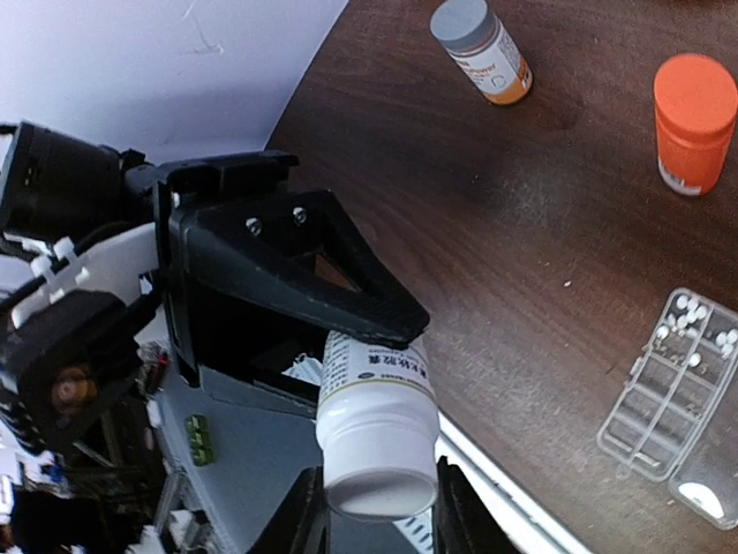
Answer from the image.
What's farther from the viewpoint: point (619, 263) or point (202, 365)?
Point (619, 263).
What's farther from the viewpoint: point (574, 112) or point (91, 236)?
Point (574, 112).
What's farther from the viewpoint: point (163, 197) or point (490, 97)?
Point (490, 97).
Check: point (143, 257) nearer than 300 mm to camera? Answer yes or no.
Yes
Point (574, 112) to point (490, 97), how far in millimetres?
Somewhere around 81 mm.
